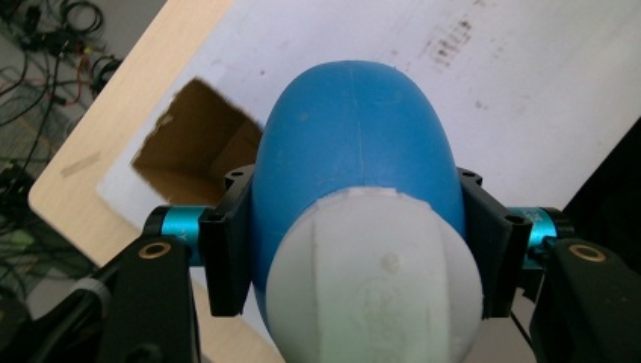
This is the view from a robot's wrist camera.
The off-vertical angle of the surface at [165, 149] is 1 deg.
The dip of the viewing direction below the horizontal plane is 85 deg.
